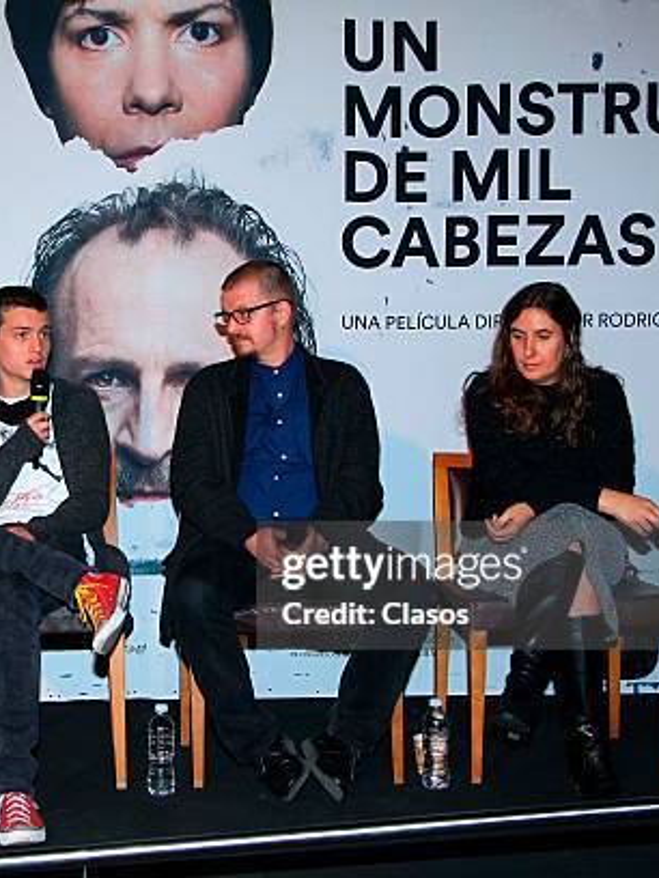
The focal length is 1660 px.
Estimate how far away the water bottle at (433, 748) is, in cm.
434.4
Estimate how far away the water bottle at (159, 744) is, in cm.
436.3
